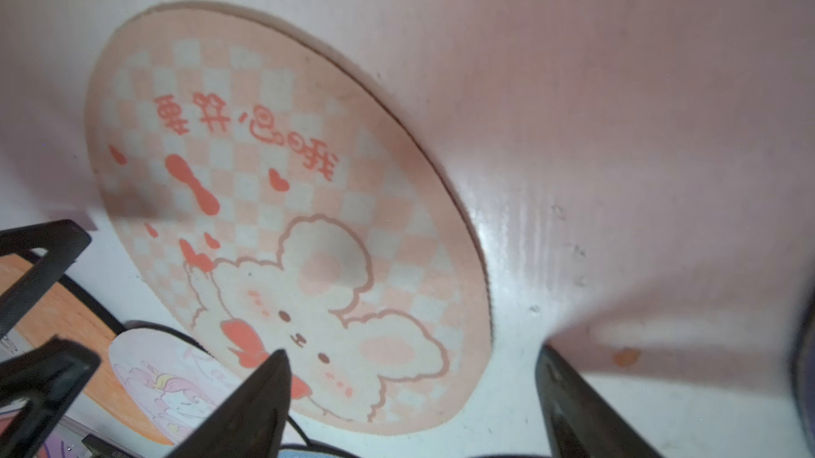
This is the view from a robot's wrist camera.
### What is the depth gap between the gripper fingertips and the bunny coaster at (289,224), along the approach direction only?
Approximately 1.3 inches.

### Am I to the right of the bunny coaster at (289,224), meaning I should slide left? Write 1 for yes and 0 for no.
1

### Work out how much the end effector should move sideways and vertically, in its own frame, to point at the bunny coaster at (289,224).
1.9 inches to the left, 1.1 inches up.

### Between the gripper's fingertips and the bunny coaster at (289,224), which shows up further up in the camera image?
The bunny coaster at (289,224).

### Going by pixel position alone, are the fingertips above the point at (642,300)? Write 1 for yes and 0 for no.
0.

